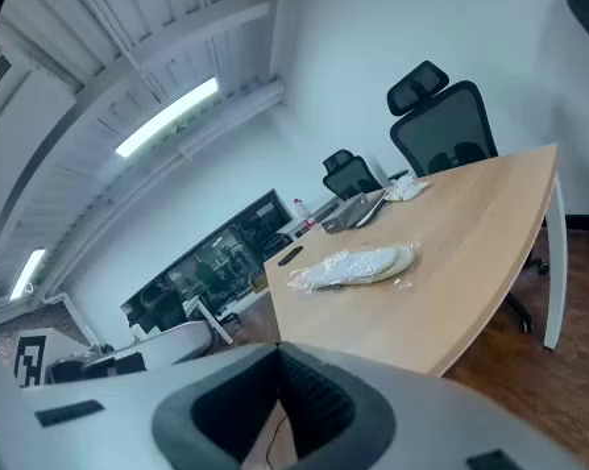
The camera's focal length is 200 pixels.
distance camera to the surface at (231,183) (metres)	3.12
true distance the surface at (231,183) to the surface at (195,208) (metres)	0.71
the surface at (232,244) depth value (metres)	3.28
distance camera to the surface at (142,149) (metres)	2.44
